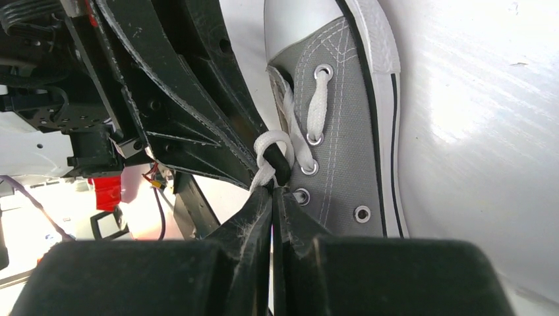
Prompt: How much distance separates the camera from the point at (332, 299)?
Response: about 3.1cm

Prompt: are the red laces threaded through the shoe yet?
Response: The laces are white, not red, and they're threaded through some of the eyelets.

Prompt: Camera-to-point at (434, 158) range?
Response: about 15.3cm

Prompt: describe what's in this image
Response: A wrist or gripper camera view of a grey canvas shoe with white laces on a pale surface, with black gripper fingers at the bottom edge and black robotic hardware with cables on the left.

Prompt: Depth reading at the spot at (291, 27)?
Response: about 15.5cm

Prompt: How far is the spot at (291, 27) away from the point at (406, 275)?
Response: about 15.0cm

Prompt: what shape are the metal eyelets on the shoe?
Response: They're round rings with a hole in the middle.

